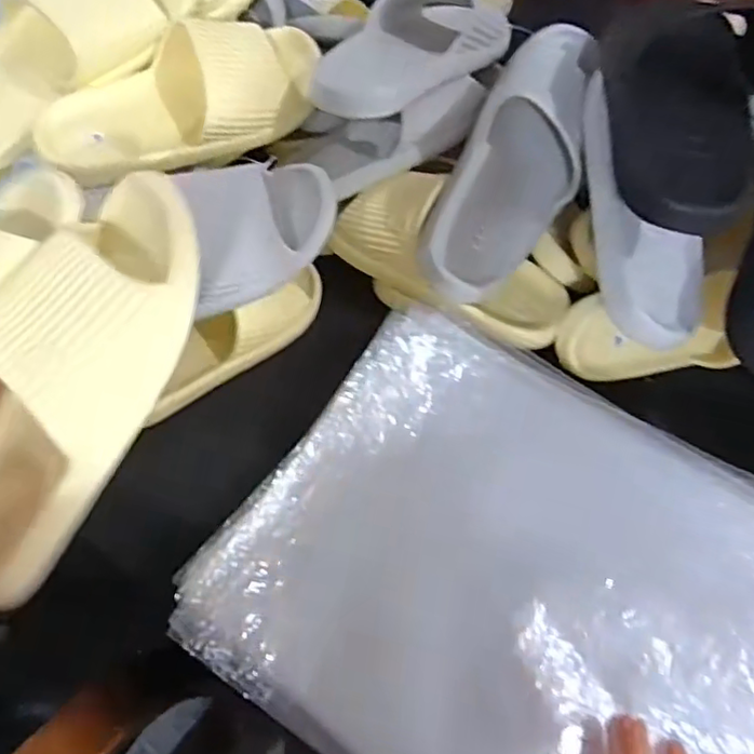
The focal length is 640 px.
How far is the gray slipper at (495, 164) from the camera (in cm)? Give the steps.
Edge pixels: (586, 32), (450, 301)
True span across the line of sight ≈ 26.0 cm
Span in the image = √((586 - 450)² + (301 - 32)²) = 301 px
Distance = focal length × true span / span in the image = 640 × 26.0 / 301 = 55.3 cm
